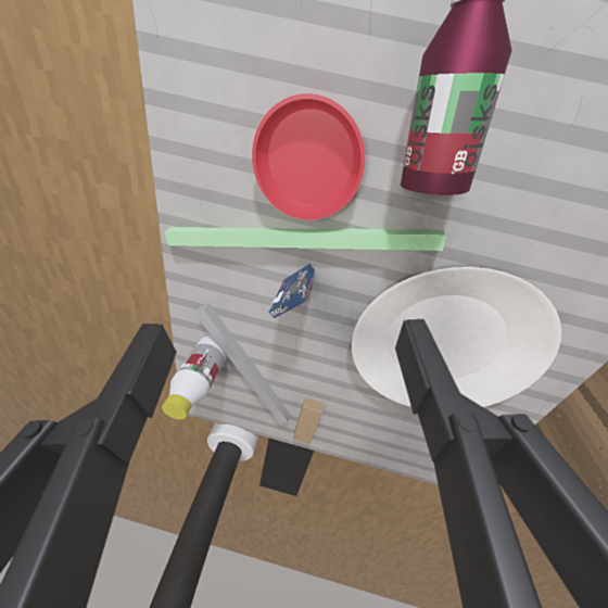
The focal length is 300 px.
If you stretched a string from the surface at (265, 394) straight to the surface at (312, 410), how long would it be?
0.074 metres
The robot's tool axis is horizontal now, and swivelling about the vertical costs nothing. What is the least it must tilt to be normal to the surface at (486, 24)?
59 degrees
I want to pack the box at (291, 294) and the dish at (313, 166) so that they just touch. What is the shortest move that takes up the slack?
0.055 metres
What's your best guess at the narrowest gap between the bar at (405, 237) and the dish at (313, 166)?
0.016 metres
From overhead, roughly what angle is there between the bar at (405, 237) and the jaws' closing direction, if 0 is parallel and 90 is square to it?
2 degrees
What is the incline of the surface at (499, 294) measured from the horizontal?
22 degrees
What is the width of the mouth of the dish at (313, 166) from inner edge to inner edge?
0.091 metres
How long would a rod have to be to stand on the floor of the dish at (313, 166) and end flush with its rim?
0.016 metres
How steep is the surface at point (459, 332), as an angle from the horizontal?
0 degrees
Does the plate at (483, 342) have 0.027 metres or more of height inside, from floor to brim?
No
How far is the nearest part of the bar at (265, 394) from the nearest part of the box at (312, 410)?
0.015 metres
